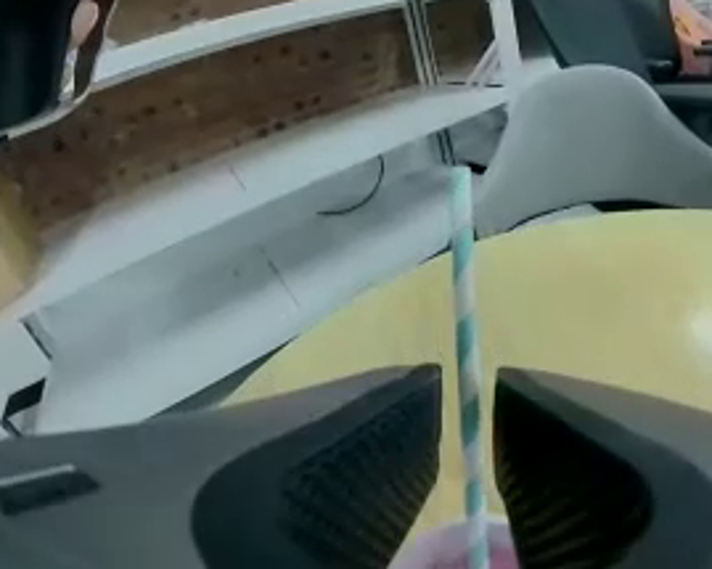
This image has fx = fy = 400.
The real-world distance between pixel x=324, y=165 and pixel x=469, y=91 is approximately 0.61 metres.
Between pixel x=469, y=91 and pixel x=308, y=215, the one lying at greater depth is pixel x=308, y=215.
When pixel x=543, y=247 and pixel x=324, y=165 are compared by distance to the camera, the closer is pixel x=543, y=247.
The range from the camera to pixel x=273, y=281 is 1.44 metres.
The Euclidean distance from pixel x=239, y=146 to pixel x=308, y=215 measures 0.39 metres.
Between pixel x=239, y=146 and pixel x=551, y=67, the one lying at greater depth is pixel x=239, y=146.
